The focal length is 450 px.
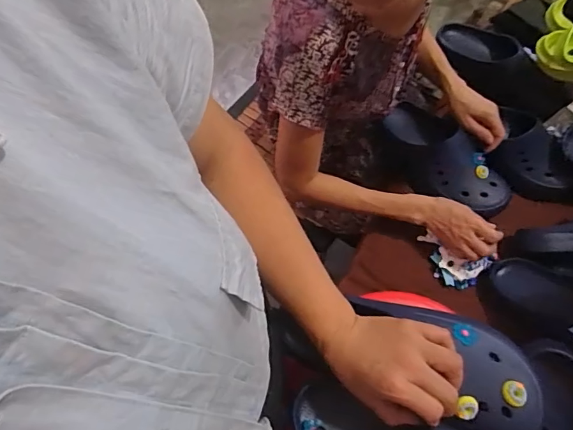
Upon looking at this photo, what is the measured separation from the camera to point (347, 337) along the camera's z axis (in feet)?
1.401

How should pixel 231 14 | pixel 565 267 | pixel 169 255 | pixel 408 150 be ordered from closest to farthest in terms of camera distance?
pixel 169 255, pixel 565 267, pixel 408 150, pixel 231 14

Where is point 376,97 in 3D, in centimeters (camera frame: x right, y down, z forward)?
(15.6, -20.3, 78.1)

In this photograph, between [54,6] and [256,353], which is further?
[256,353]

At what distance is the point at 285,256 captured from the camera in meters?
0.425

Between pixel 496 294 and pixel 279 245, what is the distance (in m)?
0.498

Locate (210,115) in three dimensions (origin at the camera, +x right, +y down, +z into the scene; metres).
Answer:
(-0.064, -0.083, 0.380)

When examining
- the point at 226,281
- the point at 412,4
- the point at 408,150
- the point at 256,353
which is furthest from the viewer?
the point at 408,150

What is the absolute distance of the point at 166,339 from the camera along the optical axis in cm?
20.4

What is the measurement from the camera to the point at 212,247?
0.239 m

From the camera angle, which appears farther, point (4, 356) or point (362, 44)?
point (362, 44)

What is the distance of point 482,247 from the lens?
0.738 meters

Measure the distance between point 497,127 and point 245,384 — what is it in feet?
2.226

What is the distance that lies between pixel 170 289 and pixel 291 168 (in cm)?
55.6

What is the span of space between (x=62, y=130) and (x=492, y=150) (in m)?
0.775

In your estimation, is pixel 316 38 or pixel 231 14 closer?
pixel 316 38

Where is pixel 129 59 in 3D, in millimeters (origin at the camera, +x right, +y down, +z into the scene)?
(-71, -70, 203)

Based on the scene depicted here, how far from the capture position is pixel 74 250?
0.550 ft

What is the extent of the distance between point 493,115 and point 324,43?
0.382 m

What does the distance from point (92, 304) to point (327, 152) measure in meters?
0.813

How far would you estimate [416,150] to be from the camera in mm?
843

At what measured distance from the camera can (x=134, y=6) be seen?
22.4 cm

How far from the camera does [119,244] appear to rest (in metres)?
0.184
